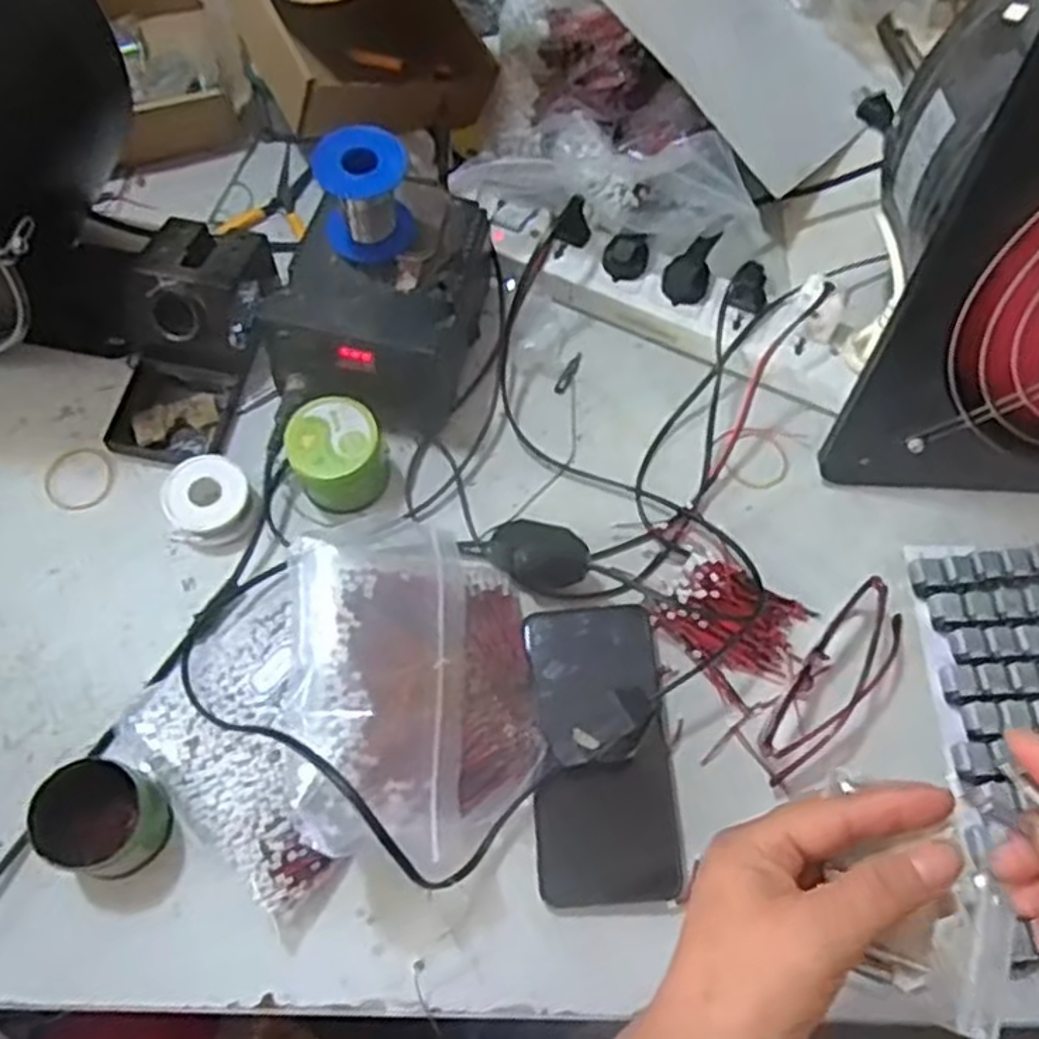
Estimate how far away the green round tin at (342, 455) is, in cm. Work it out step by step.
Opposite edges: (335, 396), (335, 515)
True size ≈ 7.6 cm
Size in the image = 515 - 396 = 119 px
Focal length ≈ 900 px
Depth = focal length · true size / size in the image = 900 · 7.6 / 119 = 57.5 cm
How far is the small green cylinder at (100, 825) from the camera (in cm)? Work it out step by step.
Opposite edges: (26, 818), (174, 818)
True size ≈ 8.0 cm
Size in the image = 174 - 26 = 148 px
Depth = focal length · true size / size in the image = 900 · 8.0 / 148 = 48.6 cm
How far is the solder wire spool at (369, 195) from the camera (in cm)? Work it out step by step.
Opposite edges: (365, 126), (365, 266)
True size ≈ 8.5 cm
Size in the image = 266 - 126 = 140 px
Depth = focal length · true size / size in the image = 900 · 8.5 / 140 = 54.6 cm
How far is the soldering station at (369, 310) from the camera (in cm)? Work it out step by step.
Opposite edges: (419, 219), (419, 437)
True size ≈ 14.6 cm
Size in the image = 437 - 219 = 218 px
Depth = focal length · true size / size in the image = 900 · 14.6 / 218 = 60.3 cm
